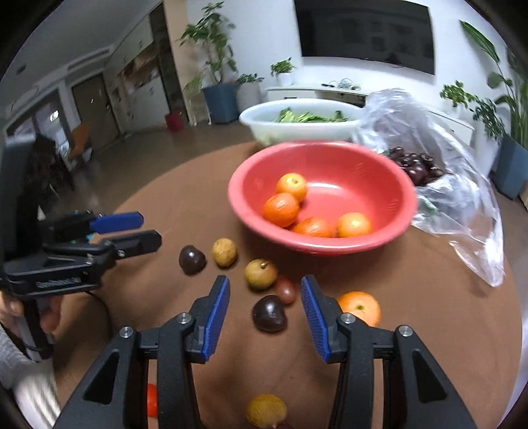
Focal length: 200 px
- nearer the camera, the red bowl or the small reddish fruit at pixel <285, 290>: The small reddish fruit.
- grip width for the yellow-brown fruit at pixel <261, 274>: 29 mm.
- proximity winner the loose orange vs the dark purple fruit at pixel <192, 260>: The loose orange.
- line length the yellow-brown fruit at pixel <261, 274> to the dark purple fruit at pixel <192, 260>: 74 mm.
